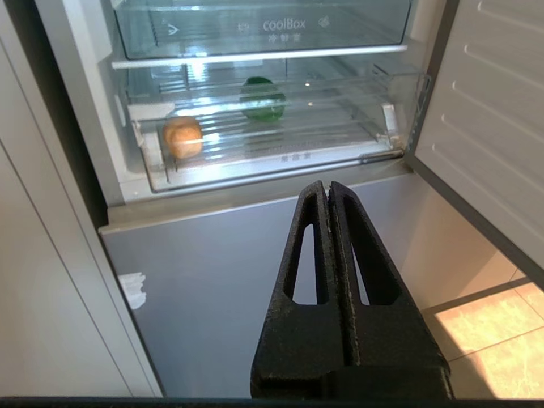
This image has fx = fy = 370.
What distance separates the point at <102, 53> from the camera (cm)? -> 52.9
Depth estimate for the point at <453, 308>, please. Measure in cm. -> 141.5
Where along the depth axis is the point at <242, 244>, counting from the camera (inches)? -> 29.0
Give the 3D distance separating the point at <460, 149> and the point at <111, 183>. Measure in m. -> 0.576
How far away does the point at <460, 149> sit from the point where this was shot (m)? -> 0.559
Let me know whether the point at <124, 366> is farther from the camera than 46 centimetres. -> Yes
